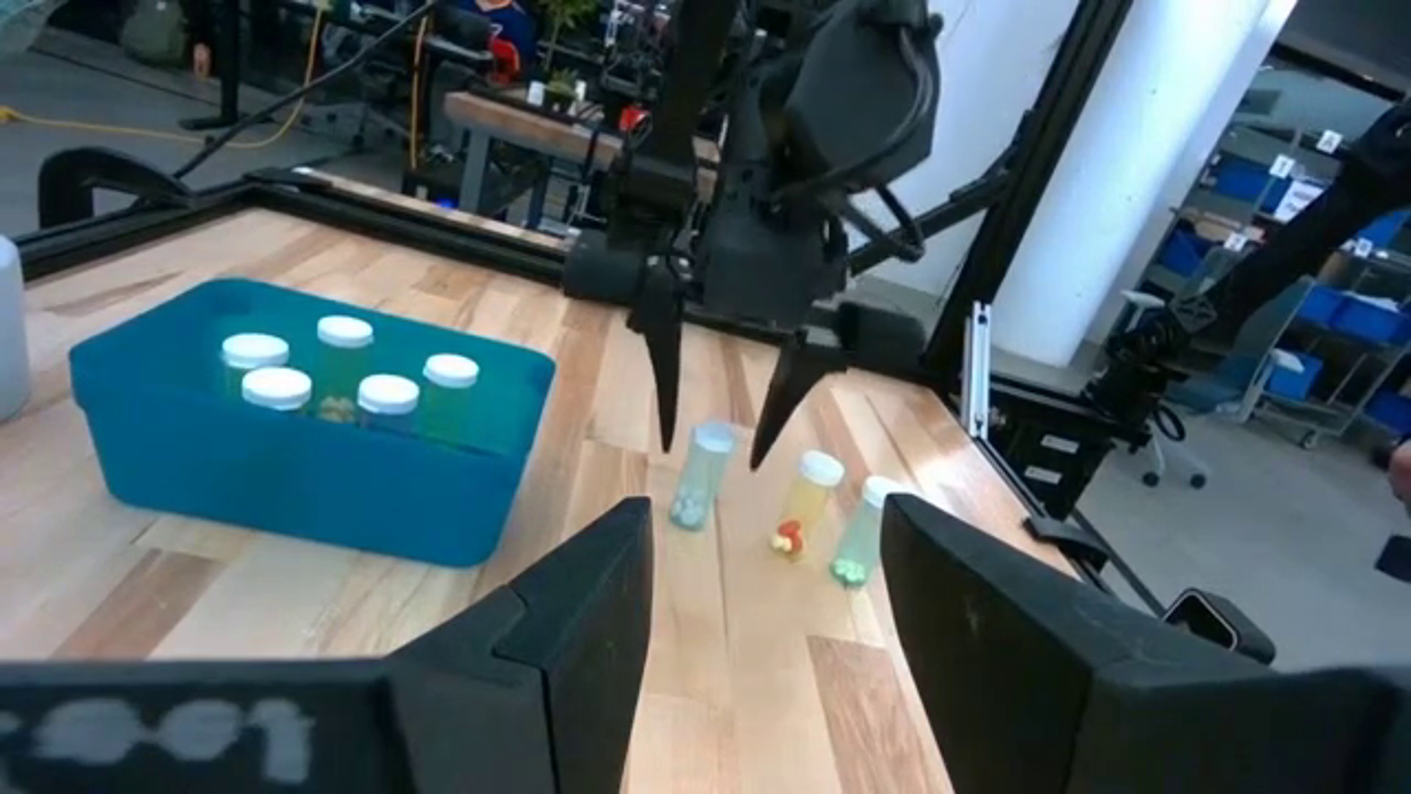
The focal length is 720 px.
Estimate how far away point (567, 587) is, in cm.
7.5
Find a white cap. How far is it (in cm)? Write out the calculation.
Pixel: (389, 393)
Edge pixels: (358, 394), (417, 394)
Size in the image = 417 - 358 = 59 px
True size: about 2.6 cm
Distance from the camera = focal length * true size / size in the image = 720 * 2.6 / 59 = 31.7 cm
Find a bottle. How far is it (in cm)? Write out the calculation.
Pixel: (821, 466)
Edge pixels: (781, 549), (828, 455)
Size in the image = sqrt((828 - 781)^2 + (549 - 455)^2) = 105 px
True size: about 6.4 cm
Distance from the camera = focal length * true size / size in the image = 720 * 6.4 / 105 = 43.9 cm
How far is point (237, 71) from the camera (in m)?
4.28
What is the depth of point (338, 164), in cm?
388.8
